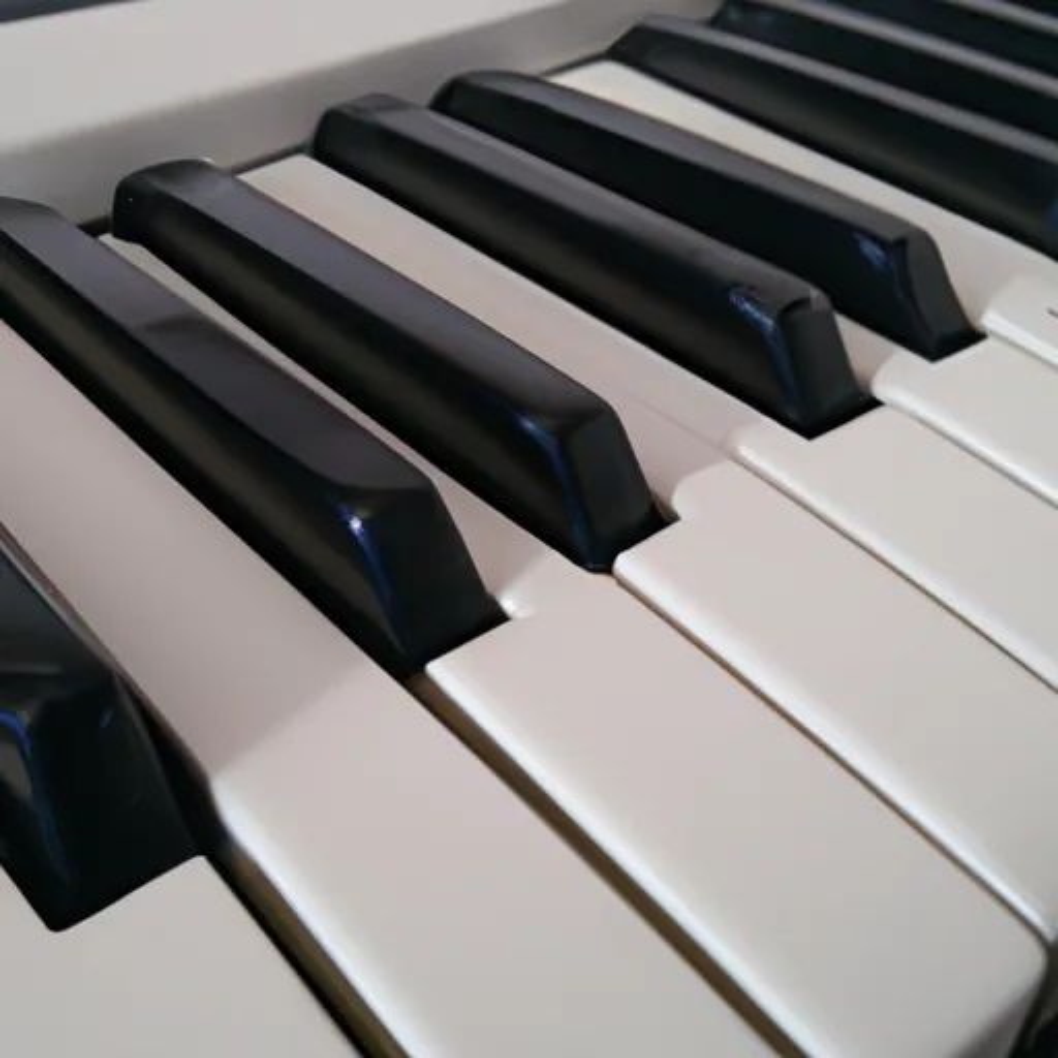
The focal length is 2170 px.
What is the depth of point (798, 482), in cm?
22.4
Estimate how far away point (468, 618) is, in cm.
20.6
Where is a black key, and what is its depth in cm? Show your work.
Pixel: (610, 257)
Edges: (329, 112), (866, 397)
Size in the image = sqrt((866 - 329)**2 + (397 - 112)**2) = 608 px
Actual size ~ 7.0 cm
Depth = focal length * actual size / size in the image = 2170 * 7.0 / 608 = 25.0 cm
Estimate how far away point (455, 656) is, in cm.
20.2
